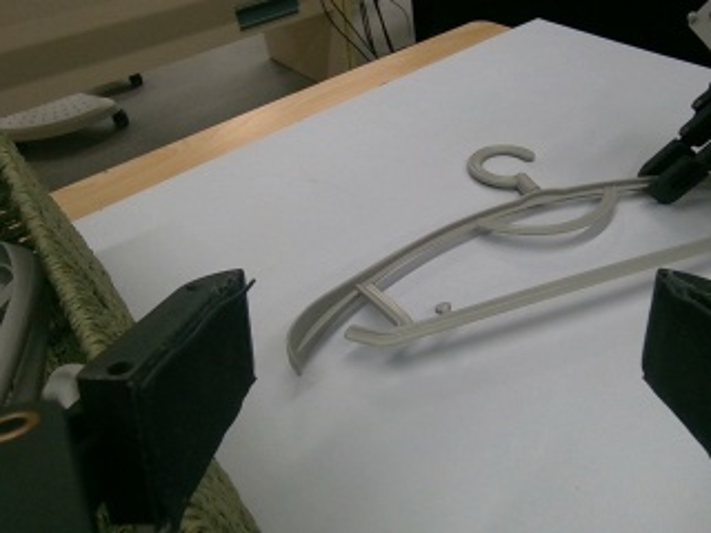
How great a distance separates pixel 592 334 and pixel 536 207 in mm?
124

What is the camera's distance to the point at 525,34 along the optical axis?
2.017ft

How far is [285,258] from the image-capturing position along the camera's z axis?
0.355 metres

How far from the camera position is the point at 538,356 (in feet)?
0.899

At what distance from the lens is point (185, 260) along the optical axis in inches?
14.38

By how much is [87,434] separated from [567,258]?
0.319 meters

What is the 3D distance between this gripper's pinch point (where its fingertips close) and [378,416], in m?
0.166

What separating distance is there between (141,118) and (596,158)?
182.1 cm

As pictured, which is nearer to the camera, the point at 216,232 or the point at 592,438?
the point at 592,438

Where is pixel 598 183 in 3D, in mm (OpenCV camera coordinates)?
(195, -67, 371)

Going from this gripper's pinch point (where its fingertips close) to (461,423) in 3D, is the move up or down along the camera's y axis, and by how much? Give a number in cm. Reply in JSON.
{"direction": "down", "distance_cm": 7.6}

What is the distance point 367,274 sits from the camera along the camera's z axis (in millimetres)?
330

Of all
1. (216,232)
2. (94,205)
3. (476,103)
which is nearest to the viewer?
(216,232)

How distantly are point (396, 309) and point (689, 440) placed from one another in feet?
0.569

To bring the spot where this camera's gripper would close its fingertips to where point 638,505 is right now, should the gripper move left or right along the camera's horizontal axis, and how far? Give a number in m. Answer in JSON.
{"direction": "right", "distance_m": 0.112}

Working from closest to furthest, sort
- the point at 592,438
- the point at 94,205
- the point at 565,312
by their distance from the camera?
the point at 592,438 → the point at 565,312 → the point at 94,205

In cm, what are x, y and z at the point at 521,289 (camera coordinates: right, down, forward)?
(11.0, 1.5, 31.2)

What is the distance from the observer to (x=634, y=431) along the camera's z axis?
23.6cm

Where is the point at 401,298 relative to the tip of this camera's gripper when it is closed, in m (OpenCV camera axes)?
(0.011, 0.014, 0.206)

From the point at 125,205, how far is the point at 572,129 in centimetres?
40.6

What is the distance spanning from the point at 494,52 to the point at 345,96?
195 mm

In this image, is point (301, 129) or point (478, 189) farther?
point (301, 129)

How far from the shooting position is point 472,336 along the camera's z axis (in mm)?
289

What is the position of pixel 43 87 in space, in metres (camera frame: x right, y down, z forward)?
(-0.768, -0.443, 1.257)

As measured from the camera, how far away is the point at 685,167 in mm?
331

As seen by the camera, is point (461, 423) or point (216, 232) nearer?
point (461, 423)

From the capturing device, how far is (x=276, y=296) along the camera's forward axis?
1.085 ft
